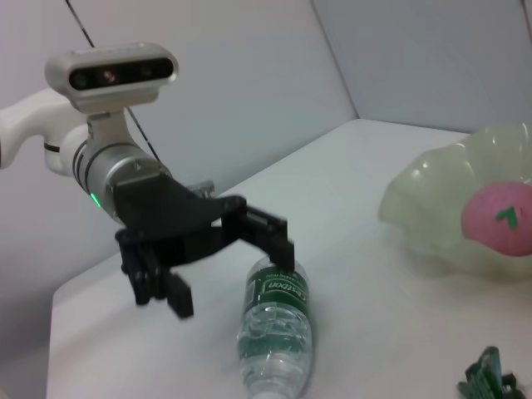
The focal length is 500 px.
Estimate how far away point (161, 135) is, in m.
0.854
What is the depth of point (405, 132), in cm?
76.9
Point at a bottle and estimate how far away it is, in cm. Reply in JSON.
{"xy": [276, 334], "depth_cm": 38.0}
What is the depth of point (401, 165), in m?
0.675
